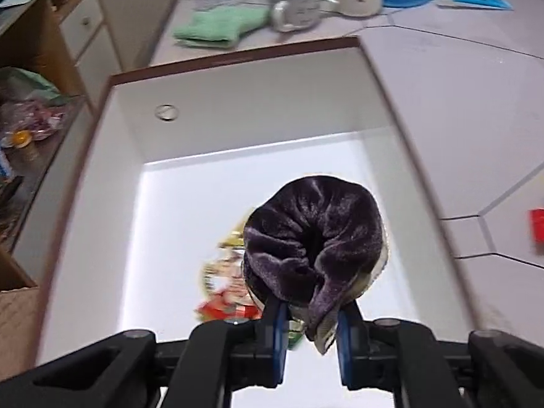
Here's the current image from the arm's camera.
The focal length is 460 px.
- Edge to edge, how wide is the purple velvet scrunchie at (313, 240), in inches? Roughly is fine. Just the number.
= 2
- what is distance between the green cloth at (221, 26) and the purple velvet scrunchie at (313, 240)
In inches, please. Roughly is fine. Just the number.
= 24
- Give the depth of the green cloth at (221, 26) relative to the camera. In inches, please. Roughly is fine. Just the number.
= 26
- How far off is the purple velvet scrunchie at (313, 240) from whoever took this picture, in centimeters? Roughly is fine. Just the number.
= 14
